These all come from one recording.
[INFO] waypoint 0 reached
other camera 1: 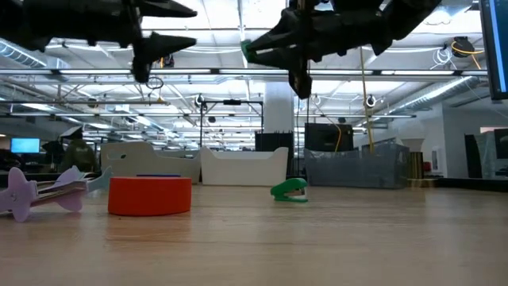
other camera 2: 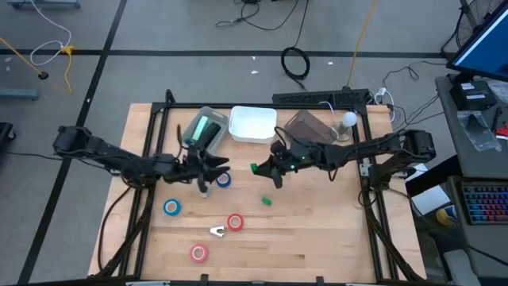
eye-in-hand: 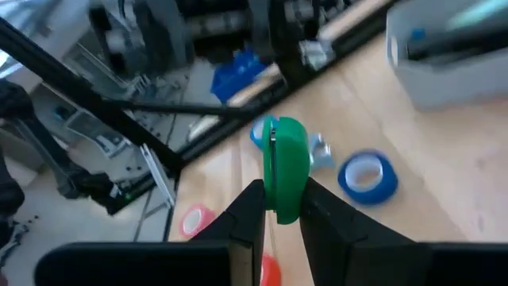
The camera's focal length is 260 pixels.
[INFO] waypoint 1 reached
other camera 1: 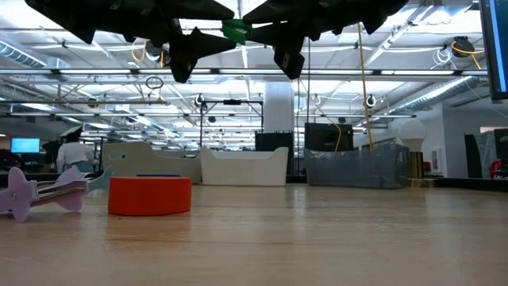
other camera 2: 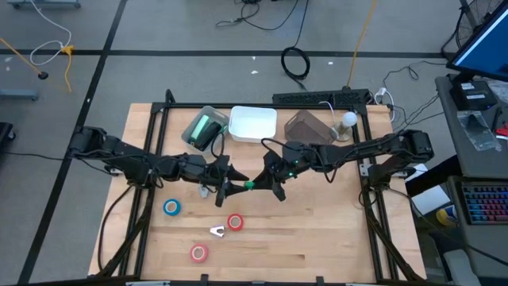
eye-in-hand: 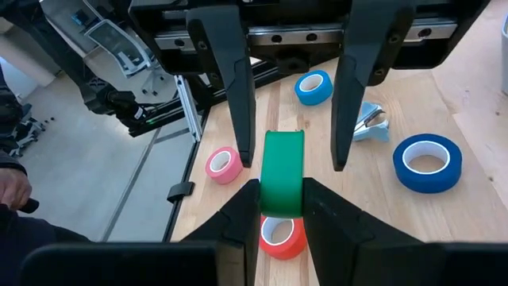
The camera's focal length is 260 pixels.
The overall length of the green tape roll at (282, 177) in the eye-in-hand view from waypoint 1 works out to 0.037 metres.
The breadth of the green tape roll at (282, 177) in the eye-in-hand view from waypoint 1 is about 0.017 metres.
